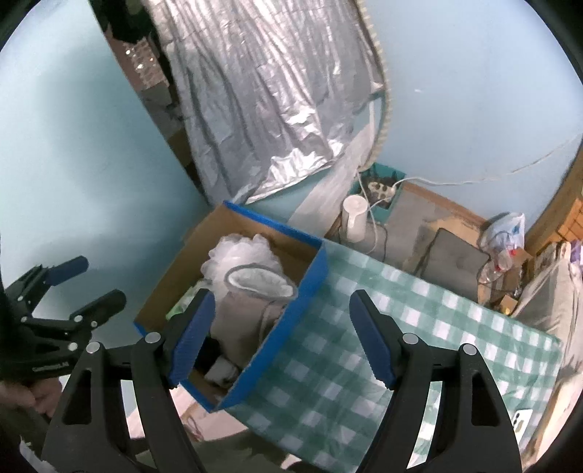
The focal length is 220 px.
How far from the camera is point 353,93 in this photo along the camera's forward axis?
0.702 meters

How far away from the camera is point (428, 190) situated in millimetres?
1174

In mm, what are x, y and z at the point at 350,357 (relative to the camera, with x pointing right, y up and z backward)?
(115, -204, -324)

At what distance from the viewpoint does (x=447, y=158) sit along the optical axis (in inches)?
36.28

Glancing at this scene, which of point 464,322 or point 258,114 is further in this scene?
point 258,114

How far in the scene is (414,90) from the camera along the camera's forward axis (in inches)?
30.12

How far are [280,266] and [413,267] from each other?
990 millimetres

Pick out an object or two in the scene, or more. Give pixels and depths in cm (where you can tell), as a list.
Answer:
- white cylinder [355, 218]: 100.6 cm
- grey cushion [459, 258]: 74.2 cm
- power strip [381, 189]: 123.3 cm
- plastic bag [506, 229]
- boot [247, 302]: 26.4 cm

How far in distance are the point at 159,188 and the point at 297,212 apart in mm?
586

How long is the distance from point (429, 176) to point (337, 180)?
0.605 meters

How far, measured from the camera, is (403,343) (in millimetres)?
71

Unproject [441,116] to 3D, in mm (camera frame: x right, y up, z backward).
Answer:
(774, 580, -770)

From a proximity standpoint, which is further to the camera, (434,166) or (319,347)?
(434,166)

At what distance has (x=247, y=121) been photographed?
44.5 centimetres

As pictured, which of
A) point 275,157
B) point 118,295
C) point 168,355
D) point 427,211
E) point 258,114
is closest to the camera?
point 168,355

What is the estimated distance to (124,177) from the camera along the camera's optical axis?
329 mm

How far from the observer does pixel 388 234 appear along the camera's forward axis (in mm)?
1179

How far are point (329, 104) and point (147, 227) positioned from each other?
618 mm
